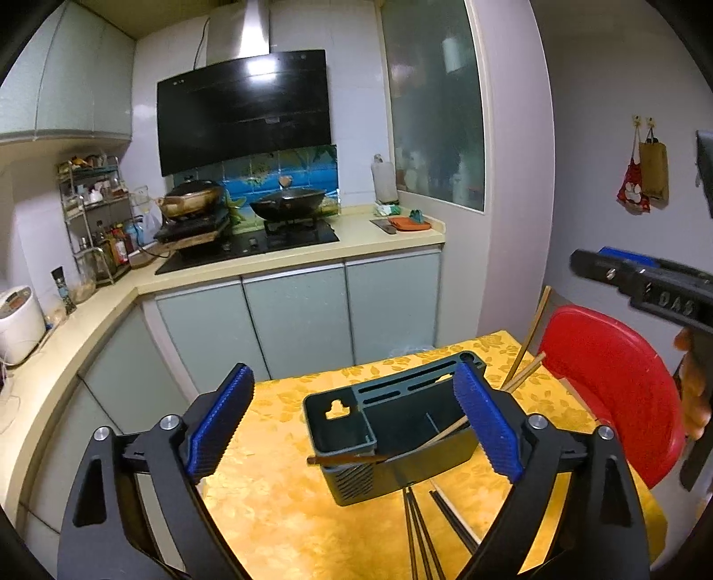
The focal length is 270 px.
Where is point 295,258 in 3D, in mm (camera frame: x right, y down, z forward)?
(-196, -111, 893)

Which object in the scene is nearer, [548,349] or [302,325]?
[548,349]

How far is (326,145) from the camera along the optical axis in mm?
1134

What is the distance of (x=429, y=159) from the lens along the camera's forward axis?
99.1 cm

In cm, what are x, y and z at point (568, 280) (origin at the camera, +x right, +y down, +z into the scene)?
(168.0, -9.3, 165.6)

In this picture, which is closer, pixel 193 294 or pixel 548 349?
pixel 548 349

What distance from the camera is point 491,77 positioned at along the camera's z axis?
514mm

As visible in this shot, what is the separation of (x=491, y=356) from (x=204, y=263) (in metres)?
0.942

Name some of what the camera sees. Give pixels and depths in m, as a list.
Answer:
- yellow counter (276,504): 0.281 m
- grey caddy (401,446): 0.307 m

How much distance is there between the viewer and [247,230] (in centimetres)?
124.0

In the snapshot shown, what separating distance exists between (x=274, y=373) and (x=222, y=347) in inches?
9.59

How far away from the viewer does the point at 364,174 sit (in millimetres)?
1351

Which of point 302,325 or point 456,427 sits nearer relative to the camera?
point 456,427

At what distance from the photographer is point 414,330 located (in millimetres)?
1147

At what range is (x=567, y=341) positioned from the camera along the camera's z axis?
2.201ft

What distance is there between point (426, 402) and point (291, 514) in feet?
0.784

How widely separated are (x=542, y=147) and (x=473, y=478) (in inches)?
36.10

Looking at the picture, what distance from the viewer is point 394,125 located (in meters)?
1.227
